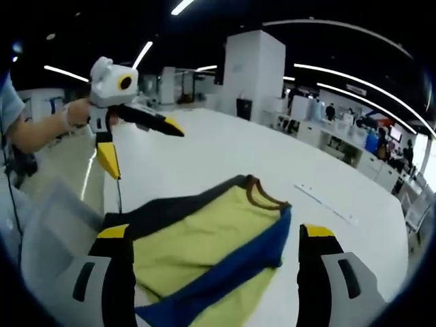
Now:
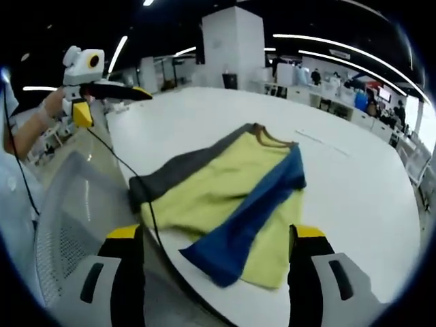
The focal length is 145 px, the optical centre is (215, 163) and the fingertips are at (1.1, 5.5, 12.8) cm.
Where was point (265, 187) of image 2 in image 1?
[234, 262]
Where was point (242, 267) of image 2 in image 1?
out of view
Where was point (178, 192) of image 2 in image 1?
[145, 244]
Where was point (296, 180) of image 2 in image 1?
[272, 257]
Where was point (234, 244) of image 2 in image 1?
[179, 315]
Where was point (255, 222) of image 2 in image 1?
[210, 297]
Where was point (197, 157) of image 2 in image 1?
[176, 207]
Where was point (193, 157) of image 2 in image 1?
[173, 204]
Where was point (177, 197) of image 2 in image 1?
[143, 250]
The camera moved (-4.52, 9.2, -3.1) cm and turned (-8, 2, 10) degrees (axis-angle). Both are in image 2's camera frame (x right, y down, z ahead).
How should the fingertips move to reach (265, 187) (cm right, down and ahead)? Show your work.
In image 1: (234, 262)
Lens distortion: too large to triangulate
Depth ≈ 23.5 cm
Right of the camera ≈ 8.5 cm
Down from the camera ≈ 4.1 cm
From the fingertips = (right, down, depth) - fingertips = (8.5, 4.1, 23.5) - (1.1, 5.5, 12.8) = (7.4, -1.4, 10.7) cm
Is that point where the fingertips would close? no
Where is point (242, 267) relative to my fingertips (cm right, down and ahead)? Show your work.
In image 1: out of view, so can't triangulate
Depth ≈ 16.0 cm
Right of the camera ≈ 3.8 cm
Down from the camera ≈ 14.3 cm
From the fingertips = (right, down, depth) - fingertips = (3.8, 14.3, 16.0) - (1.1, 5.5, 12.8) = (2.7, 8.8, 3.2) cm
Is that point where the fingertips would close? no
